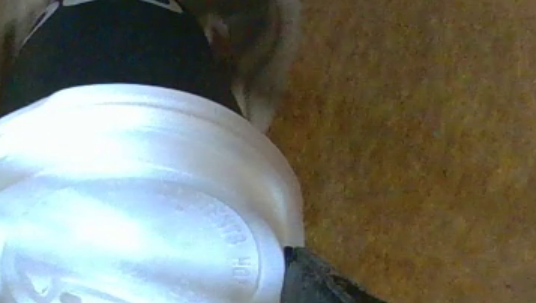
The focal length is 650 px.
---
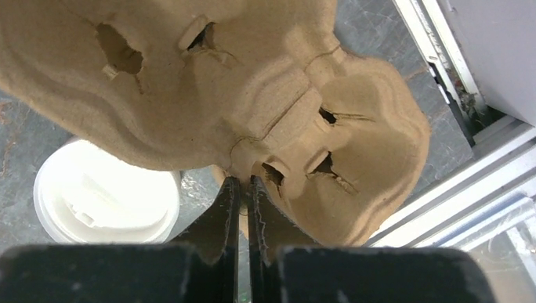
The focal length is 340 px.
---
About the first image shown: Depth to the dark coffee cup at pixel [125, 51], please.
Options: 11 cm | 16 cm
16 cm
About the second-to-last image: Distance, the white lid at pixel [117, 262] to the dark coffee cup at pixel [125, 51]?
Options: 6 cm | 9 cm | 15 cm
6 cm
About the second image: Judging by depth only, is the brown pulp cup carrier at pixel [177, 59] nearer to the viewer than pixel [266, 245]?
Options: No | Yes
No
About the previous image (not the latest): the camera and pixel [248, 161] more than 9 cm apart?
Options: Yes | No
Yes
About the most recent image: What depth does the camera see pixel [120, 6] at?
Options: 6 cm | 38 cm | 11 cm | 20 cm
11 cm
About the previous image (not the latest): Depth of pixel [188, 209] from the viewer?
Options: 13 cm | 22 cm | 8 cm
13 cm
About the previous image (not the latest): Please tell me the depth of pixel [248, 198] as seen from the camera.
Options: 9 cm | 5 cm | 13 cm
13 cm
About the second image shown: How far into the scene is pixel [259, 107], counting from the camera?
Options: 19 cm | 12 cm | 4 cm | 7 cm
12 cm
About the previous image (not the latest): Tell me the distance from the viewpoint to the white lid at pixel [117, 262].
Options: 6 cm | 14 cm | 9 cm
14 cm
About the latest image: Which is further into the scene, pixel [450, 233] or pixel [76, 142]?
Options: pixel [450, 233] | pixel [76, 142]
pixel [450, 233]
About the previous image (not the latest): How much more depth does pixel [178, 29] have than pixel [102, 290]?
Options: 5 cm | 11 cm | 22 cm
5 cm
